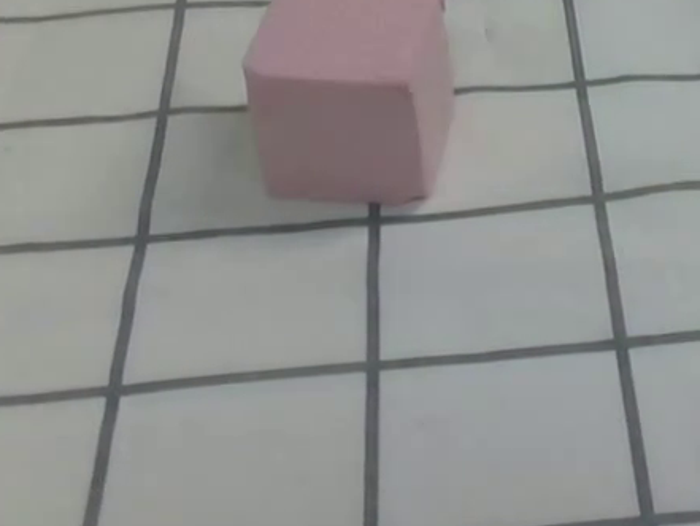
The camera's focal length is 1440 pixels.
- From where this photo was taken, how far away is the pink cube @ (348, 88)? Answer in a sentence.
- Looking through the camera, the pink cube @ (348, 88) is about 28.6cm away.
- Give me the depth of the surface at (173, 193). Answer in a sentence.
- Along the camera's viewing axis, the surface at (173, 193) is 31.9cm out.
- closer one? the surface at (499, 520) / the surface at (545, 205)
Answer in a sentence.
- Weighing the surface at (499, 520) against the surface at (545, 205) for camera distance, the nearer is the surface at (499, 520).
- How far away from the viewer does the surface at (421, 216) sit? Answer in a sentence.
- The z-distance from the camera to the surface at (421, 216) is 30.4cm.
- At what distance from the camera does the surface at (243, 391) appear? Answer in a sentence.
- The depth of the surface at (243, 391) is 27.8cm.
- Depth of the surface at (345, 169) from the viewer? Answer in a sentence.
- The image puts the surface at (345, 169) at a depth of 30.2cm.
